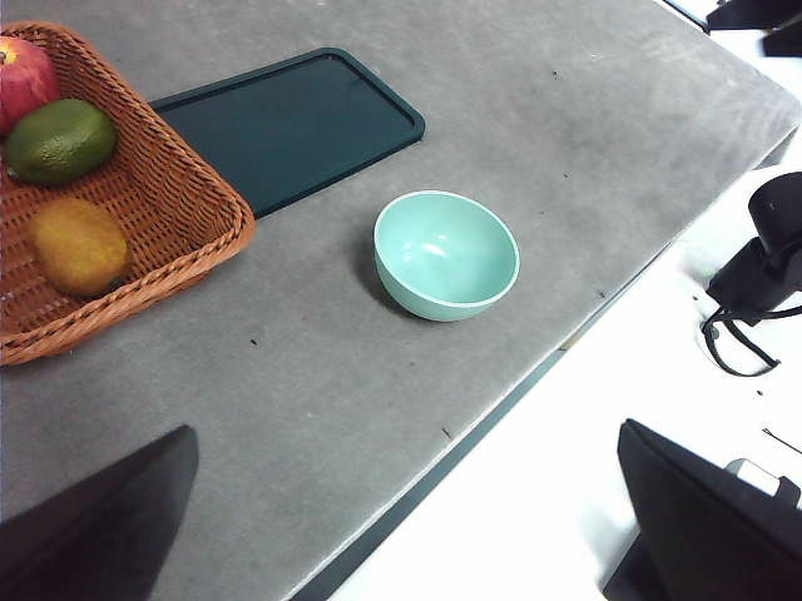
1. Relative to my fingertips, how far to the side is the green fruit in centimetres? A rough figure will do.
26 cm to the left
2. how far ahead along the gripper direction is the green fruit
[centimetres] A rough figure will do.
about 33 cm
3. Is the gripper currently to the right of the wicker basket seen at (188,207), so that it must move left? True or false?
true
4. How far left or right of the fingertips is the yellowish fruit in centimetres? A rough figure will do.
22 cm to the left
5. What distance is the yellowish fruit from the camera at in centimetres? A rough figure will do.
about 37 cm
